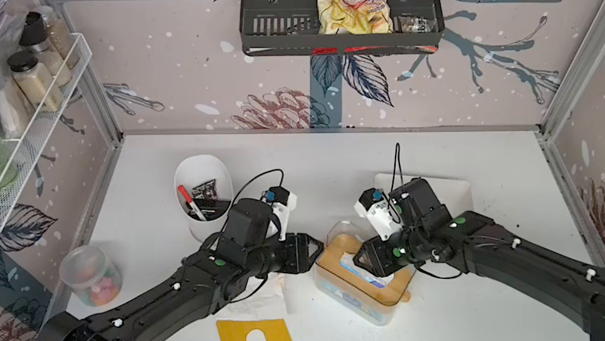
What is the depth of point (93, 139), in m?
1.20
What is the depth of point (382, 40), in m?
0.90
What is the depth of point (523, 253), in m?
0.57
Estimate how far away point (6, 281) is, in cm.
85.4
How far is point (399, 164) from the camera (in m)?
0.73
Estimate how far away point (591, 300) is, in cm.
47.3
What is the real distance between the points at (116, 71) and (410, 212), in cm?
81.3
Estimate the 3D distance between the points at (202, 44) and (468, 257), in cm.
78.5
